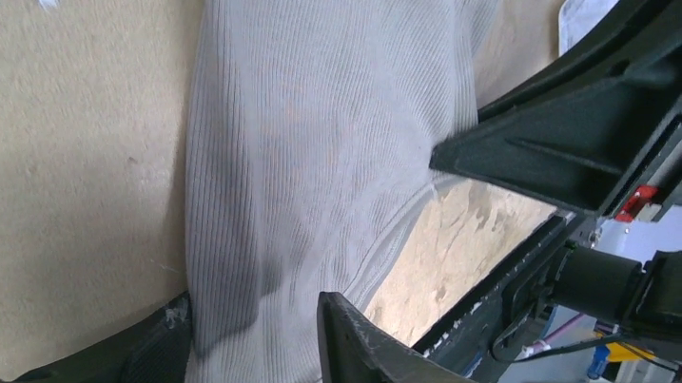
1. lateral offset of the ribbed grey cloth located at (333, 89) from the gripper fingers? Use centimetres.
2.7 cm to the right
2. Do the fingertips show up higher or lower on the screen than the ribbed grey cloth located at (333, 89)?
lower
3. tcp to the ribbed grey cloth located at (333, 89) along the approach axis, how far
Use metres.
0.070 m
